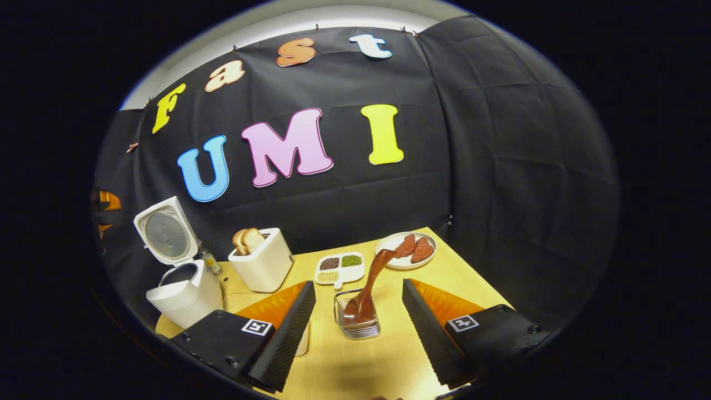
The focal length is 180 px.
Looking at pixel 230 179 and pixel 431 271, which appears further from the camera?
pixel 230 179

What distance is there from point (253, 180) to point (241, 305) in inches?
21.91

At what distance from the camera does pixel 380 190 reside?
2.528 feet

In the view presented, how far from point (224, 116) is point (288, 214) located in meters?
0.623

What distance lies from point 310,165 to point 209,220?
59.5 centimetres

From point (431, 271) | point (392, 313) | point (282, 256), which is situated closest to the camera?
point (392, 313)

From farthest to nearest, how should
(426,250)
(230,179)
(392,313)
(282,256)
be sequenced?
(230,179)
(282,256)
(426,250)
(392,313)

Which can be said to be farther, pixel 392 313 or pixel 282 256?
pixel 282 256

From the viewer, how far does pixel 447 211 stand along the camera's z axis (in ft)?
2.856

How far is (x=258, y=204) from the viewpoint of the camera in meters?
0.694

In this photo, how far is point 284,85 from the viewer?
581mm

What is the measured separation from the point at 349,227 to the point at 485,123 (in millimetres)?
850

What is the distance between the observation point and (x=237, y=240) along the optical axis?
44.4cm

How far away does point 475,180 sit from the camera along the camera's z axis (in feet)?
2.359

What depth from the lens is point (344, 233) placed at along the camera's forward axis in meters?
0.790

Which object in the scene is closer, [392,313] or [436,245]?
[392,313]

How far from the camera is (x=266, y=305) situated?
0.092 metres

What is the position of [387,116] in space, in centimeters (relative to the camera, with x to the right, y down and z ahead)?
(13.8, -43.9, 69.6)

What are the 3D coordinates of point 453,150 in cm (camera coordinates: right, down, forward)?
(49.9, -30.9, 78.5)

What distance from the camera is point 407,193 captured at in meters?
0.797

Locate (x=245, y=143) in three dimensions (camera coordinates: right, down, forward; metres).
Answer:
(-0.472, -0.293, 0.618)

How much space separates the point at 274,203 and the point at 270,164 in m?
0.188

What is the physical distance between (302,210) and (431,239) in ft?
1.714
